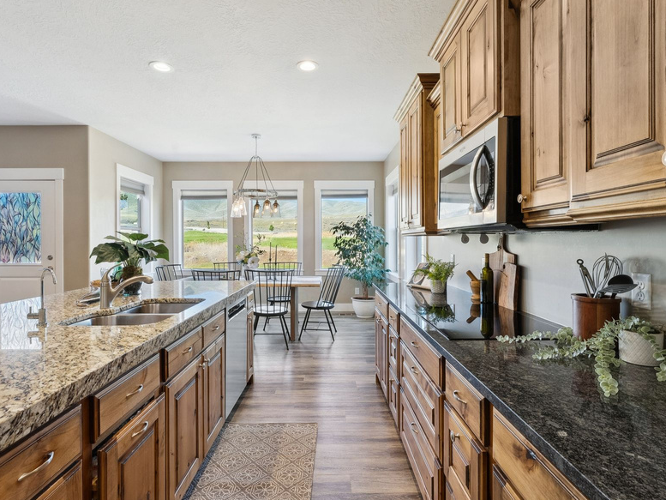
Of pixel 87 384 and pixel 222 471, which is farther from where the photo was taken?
pixel 222 471

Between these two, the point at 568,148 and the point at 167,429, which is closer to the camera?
the point at 568,148

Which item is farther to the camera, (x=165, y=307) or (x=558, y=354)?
(x=165, y=307)

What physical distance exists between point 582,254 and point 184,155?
5862 millimetres

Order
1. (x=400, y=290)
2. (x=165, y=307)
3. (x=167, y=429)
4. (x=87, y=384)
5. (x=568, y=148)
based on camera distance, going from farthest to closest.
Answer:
(x=400, y=290) > (x=165, y=307) > (x=167, y=429) > (x=568, y=148) > (x=87, y=384)

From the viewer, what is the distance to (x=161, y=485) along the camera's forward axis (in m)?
1.45

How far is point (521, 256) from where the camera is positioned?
7.13 ft

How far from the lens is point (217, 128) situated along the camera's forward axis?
15.4 ft

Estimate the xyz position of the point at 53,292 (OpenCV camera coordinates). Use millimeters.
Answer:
(-3449, 519, 4674)

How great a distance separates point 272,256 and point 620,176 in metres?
5.87

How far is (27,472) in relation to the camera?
2.65ft

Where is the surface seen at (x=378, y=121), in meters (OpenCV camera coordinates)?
(0.52, -1.48, 4.50)

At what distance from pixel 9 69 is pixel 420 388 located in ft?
12.9

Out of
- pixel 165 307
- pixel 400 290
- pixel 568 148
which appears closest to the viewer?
pixel 568 148

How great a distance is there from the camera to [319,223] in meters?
6.59

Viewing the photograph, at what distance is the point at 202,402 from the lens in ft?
6.45

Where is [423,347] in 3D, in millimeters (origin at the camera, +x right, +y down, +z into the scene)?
(407, 441, 1742)

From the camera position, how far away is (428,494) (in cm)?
167

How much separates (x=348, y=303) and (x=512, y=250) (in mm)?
4461

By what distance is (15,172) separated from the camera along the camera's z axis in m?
4.57

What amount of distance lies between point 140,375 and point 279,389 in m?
2.06

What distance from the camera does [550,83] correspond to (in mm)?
1313

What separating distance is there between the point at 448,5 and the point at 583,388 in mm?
2253
